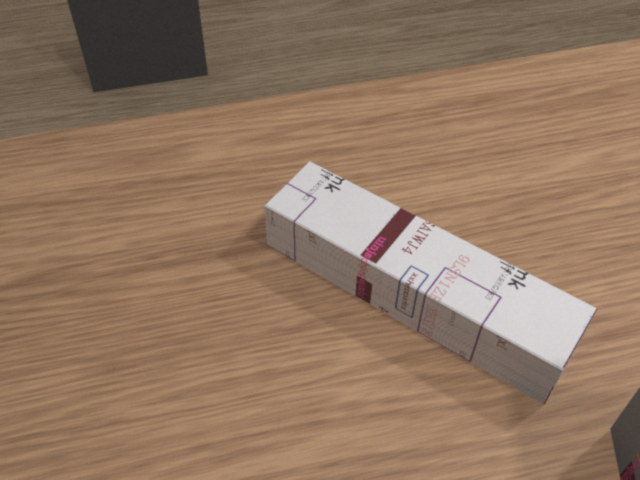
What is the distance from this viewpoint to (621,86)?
23.32 inches

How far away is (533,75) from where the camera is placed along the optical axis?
1.968 feet

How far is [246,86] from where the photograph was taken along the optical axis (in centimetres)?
204.6

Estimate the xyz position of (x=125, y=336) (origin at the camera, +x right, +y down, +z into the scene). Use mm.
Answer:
(-115, 57, 443)

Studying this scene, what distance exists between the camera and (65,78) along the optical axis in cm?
206.0

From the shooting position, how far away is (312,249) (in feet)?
1.499

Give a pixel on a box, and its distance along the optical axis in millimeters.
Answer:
[429, 279], 423 millimeters

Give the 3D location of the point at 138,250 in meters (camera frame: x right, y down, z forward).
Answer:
(-0.117, 0.007, 0.484)

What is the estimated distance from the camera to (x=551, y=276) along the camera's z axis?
47.4 cm

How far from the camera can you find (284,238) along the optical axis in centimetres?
46.8

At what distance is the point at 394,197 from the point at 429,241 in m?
0.082

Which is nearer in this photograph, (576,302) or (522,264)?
(576,302)

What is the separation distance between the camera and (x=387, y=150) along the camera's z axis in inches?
21.43

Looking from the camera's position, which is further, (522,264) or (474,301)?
(522,264)

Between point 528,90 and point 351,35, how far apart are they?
1679 millimetres

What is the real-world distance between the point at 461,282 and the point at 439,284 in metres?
0.013

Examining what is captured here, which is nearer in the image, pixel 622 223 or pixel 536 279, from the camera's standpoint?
pixel 536 279

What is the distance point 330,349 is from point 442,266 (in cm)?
8.1
